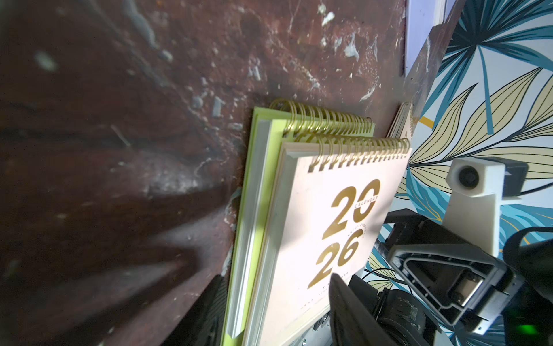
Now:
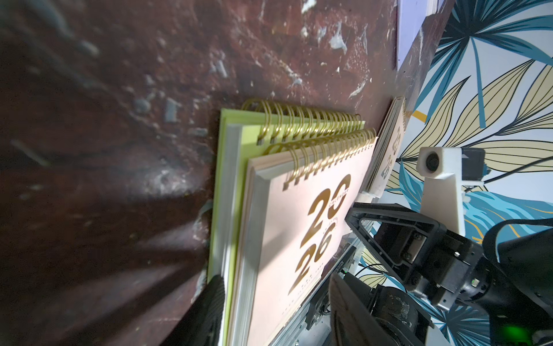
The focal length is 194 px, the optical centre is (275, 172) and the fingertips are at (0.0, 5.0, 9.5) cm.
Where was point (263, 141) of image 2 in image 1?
[288, 135]
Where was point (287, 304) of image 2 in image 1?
[307, 301]
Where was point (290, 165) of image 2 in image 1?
[315, 152]
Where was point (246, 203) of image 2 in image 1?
[276, 181]
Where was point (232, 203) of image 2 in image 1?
[260, 188]
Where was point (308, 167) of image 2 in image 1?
[332, 157]
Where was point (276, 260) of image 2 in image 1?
[296, 244]
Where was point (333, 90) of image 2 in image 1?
[346, 94]
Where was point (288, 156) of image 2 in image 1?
[316, 146]
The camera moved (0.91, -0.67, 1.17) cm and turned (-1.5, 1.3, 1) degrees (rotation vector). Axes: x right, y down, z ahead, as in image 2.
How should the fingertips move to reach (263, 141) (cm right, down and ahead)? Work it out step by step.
Same point in image 1: (288, 135)
Lens distortion: small
With the camera's turn undone = (288, 135) rotated by (1.5, -1.3, -1) degrees = (283, 130)
Shift in x = 283 - 263 = 20 px
Pixels from centre = 283 - 275 = 8 px
Depth = (focal length * move right - pixels from centre * move ahead) / shift = (194 * 0.91 - 8 * 1.17) / 20 = (176.54 - 9.36) / 20 = 167.18 / 20 = 8.4 cm
Right of the camera = (x - centre x) * depth / focal length = (263 - 275) * 8.4 / 194 = -0.5 cm
Down from the camera = (y - centre y) * depth / focal length = (141 - 172) * 8.4 / 194 = -1.3 cm
From the fingertips = (right, down, depth) - fingertips = (-0.5, -1.3, 8.4) - (0.0, 5.0, 9.5) = (-0.5, -6.3, -1.1) cm
Between the fingers? no
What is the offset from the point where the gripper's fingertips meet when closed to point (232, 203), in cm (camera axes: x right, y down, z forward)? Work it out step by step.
Same point in image 1: (260, 188)
Lens distortion: small
With the camera's turn undone = (260, 188) rotated by (1.5, -1.3, -1) degrees = (256, 183)
Shift in x = 256 - 232 = 24 px
Pixels from centre = 256 - 275 = -19 px
Depth = (focal length * move right - pixels from centre * move ahead) / shift = (194 * 0.91 - (-19) * 1.17) / 24 = (176.54 - (-22.23)) / 24 = 198.77 / 24 = 8.3 cm
Right of the camera = (x - centre x) * depth / focal length = (232 - 275) * 8.3 / 194 = -1.8 cm
Down from the camera = (y - centre y) * depth / focal length = (203 - 172) * 8.3 / 194 = 1.3 cm
From the fingertips = (right, down, depth) - fingertips = (-1.8, 1.3, 8.3) - (0.0, 5.0, 9.5) = (-1.8, -3.7, -1.2) cm
Between the fingers? no
